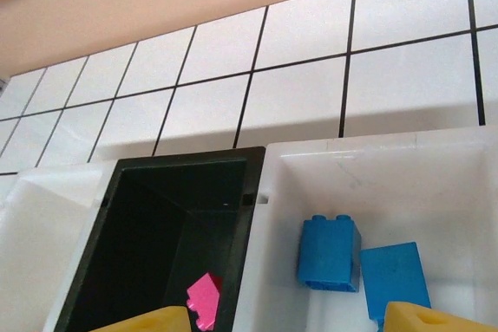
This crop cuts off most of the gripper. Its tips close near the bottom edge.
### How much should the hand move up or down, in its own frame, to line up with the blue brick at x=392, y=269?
4.6cm down

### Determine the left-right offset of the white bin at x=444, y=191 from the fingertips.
9.3cm right

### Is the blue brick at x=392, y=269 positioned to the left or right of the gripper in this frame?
right

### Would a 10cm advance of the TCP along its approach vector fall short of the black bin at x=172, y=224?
yes

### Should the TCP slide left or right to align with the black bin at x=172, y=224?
left

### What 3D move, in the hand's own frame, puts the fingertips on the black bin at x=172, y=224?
8.9cm left, then 7.3cm down, then 17.3cm forward

